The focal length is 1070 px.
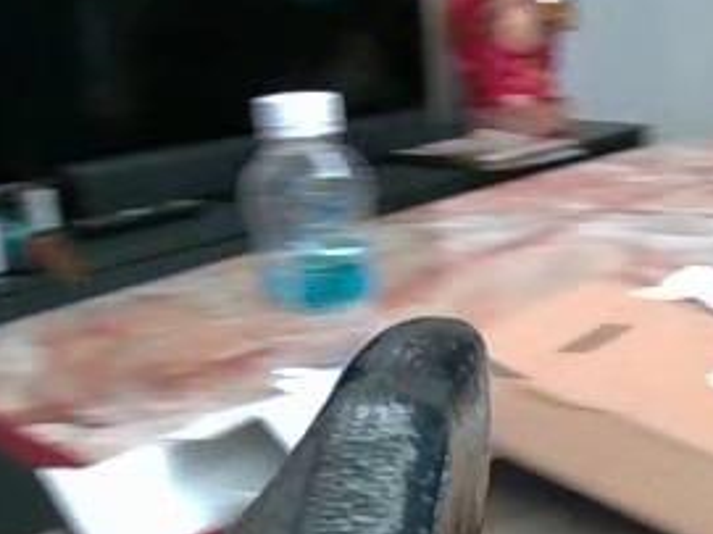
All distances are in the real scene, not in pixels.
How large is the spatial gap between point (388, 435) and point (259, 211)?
41.7cm

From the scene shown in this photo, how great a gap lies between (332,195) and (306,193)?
12mm

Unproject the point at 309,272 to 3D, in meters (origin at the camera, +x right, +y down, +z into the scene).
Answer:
(-0.021, 0.003, 0.475)

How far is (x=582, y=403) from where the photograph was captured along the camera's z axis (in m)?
0.35

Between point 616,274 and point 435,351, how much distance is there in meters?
0.58

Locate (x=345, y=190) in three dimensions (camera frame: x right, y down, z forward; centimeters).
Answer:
(-0.4, -3.3, 48.4)

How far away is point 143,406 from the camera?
0.50 m

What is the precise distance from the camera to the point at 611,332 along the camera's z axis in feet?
1.32

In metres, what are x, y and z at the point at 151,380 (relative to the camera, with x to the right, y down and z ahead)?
(-0.099, 0.055, 0.527)

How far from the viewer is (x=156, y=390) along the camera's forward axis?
51.5 centimetres

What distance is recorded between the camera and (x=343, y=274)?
1.574 feet

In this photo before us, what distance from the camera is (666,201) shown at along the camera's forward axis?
83.6cm

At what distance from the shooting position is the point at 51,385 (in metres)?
0.53

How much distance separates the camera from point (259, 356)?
1.800 feet

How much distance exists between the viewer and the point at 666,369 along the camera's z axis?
14.80 inches
